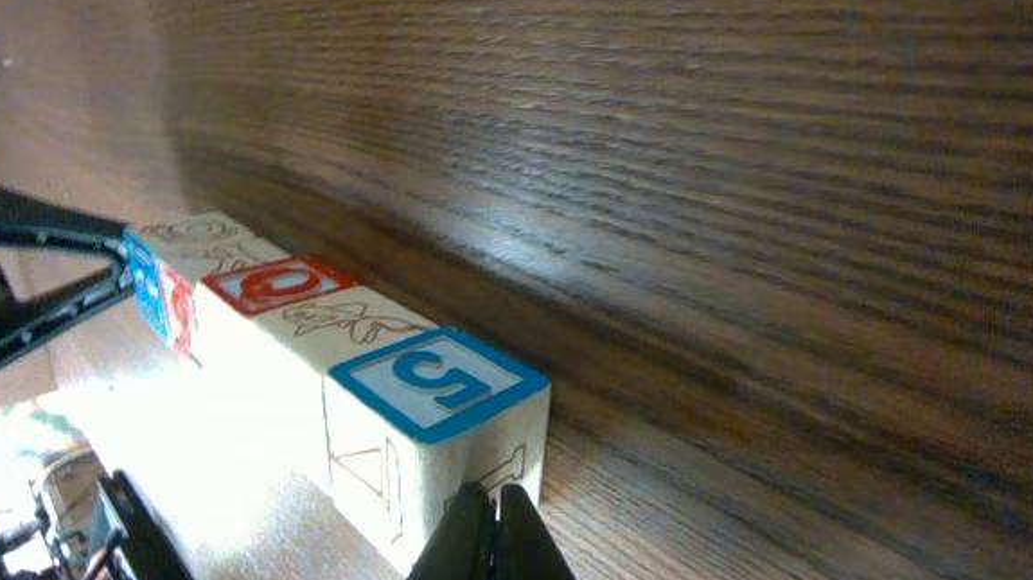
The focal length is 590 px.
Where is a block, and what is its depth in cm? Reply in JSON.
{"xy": [435, 401], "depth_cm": 9.8}
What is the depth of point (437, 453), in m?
0.088
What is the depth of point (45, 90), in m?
0.362
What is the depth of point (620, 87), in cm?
8.1
